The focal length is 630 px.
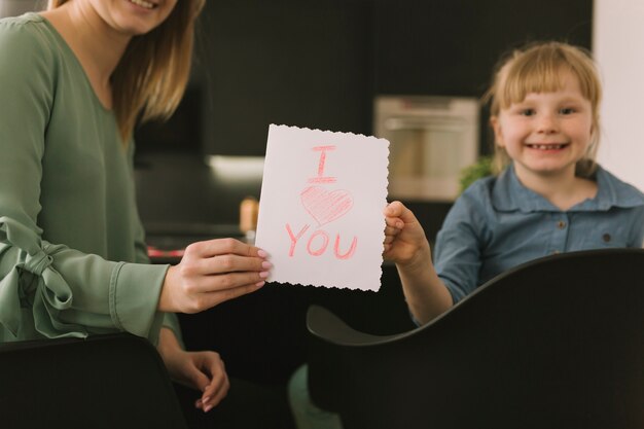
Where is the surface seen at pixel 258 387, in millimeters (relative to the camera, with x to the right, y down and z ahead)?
(-128, 350, 1269)

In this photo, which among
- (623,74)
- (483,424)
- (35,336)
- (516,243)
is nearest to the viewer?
(483,424)

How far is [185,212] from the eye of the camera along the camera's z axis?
4.50 m

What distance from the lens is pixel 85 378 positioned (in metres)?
0.64

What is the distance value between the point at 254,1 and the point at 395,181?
5.13 ft

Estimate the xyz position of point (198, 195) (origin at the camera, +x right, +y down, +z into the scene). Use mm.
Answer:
(-895, -134, 4520)

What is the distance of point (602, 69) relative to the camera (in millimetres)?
3207

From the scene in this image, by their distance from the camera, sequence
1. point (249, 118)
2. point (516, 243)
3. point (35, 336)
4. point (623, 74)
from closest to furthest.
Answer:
point (35, 336) < point (516, 243) < point (623, 74) < point (249, 118)

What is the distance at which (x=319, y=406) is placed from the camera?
3.52 feet

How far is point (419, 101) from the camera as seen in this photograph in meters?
4.18

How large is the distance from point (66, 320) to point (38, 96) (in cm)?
33

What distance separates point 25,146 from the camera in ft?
2.63

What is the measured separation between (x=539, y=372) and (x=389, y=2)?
389 cm

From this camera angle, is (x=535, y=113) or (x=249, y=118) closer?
(x=535, y=113)

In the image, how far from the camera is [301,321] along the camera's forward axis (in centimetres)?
145

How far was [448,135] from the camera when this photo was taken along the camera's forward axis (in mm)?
4160

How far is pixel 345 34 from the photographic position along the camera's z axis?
432cm

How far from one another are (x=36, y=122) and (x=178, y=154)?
371 centimetres

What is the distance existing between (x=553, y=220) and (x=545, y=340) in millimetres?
656

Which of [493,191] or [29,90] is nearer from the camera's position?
[29,90]

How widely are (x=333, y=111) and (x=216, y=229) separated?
114cm

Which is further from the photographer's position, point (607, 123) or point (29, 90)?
point (607, 123)

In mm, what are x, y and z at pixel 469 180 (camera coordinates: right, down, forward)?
(415, -95, 1761)
